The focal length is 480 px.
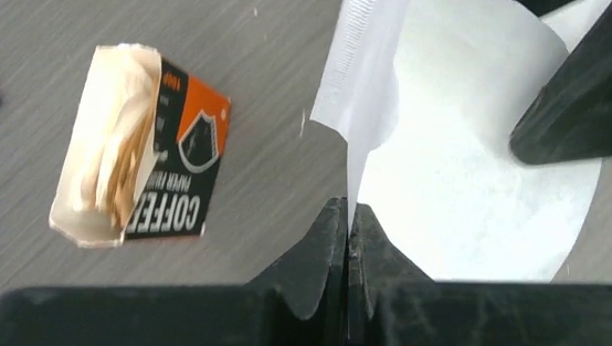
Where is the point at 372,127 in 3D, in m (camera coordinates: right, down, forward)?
(0.020, -0.013, 0.137)

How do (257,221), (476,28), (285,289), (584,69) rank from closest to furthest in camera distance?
(285,289) < (584,69) < (476,28) < (257,221)

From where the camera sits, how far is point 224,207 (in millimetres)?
464

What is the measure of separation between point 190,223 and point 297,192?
99mm

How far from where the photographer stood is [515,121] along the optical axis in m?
0.13

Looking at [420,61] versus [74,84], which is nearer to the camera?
[420,61]

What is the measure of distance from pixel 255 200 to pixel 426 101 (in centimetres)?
33.9

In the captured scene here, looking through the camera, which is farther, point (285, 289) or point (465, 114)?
point (465, 114)

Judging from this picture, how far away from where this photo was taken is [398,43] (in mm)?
127

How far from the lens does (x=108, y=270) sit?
48.2cm

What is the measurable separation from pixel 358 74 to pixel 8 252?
1.613 feet

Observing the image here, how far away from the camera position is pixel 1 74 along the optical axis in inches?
20.67

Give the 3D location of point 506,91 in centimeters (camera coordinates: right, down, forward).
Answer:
(5.8, -2.3, 13.1)

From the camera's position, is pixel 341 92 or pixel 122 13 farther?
pixel 122 13

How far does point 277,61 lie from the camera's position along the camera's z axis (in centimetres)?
46.5

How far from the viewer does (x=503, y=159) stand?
137 mm

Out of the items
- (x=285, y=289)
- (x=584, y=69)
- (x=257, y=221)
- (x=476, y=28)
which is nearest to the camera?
(x=285, y=289)

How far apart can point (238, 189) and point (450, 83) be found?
1.149 feet

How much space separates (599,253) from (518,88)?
339mm

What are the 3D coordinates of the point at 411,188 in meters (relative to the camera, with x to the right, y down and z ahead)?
(0.032, 0.005, 0.140)

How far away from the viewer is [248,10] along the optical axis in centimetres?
47.6

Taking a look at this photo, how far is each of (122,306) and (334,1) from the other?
461 mm

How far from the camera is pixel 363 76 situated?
135 millimetres
